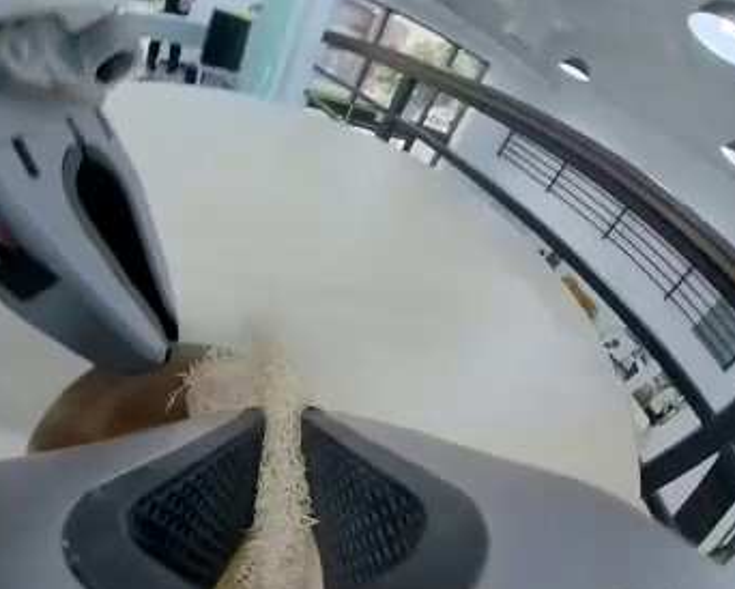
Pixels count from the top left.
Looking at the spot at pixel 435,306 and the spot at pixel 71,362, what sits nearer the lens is the spot at pixel 71,362.
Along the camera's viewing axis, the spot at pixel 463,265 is 42.7 centimeters out.
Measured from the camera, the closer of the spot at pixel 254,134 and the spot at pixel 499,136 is the spot at pixel 254,134.
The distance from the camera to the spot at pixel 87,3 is 5.5 centimeters.
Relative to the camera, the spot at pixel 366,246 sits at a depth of 35.6 centimeters.
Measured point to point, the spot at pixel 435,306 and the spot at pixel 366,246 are 9.7 centimeters apart.
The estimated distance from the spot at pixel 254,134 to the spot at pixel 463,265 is 38.4 centimeters.
